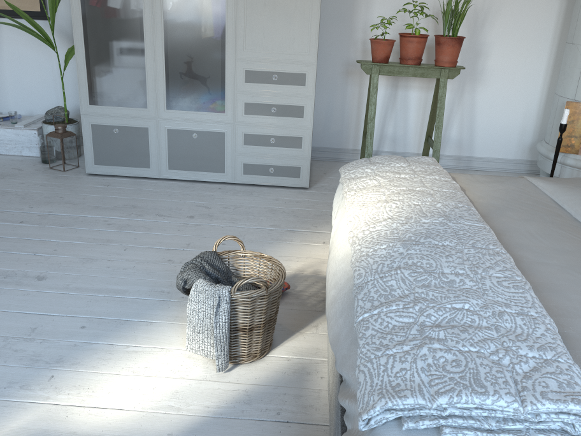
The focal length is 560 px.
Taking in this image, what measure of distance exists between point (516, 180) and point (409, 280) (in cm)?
114

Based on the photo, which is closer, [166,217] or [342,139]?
[166,217]

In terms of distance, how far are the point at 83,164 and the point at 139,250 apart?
57.9 inches

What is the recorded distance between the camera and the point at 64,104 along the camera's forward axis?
4.23m

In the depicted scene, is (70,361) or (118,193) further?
(118,193)

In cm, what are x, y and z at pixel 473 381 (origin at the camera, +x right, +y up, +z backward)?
(30, -27, -92)

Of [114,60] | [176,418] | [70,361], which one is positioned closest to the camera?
[176,418]

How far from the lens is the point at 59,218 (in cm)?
295

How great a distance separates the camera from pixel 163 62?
334cm

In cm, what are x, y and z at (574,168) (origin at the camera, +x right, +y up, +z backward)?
(176, 30, -349)

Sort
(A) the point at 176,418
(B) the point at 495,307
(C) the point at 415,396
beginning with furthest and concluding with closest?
(A) the point at 176,418, (B) the point at 495,307, (C) the point at 415,396

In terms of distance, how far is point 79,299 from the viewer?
2.23 meters

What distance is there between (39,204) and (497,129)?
10.2 feet

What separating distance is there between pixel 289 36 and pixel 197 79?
2.93 metres

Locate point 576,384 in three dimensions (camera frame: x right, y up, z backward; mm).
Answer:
(469, -272, -926)

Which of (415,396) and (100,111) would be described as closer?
(415,396)

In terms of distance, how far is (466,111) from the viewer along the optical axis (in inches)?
161

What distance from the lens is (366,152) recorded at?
11.8ft

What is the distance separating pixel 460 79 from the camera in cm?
400

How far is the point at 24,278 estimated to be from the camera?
7.73 ft

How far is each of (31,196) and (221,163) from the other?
1.12 meters

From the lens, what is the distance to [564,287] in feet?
4.32

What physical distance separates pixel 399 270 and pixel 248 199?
216 cm
